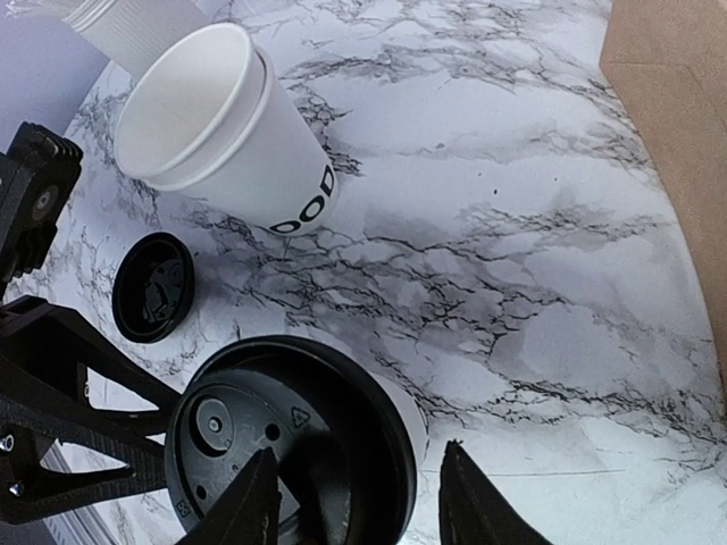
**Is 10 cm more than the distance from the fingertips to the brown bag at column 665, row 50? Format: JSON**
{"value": false}

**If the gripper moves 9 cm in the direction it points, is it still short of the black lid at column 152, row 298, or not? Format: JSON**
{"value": true}

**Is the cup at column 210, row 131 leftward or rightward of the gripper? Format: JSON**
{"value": "left"}

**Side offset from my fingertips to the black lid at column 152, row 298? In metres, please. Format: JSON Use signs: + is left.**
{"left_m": 0.166}

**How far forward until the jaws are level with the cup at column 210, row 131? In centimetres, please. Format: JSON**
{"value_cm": 8.7}

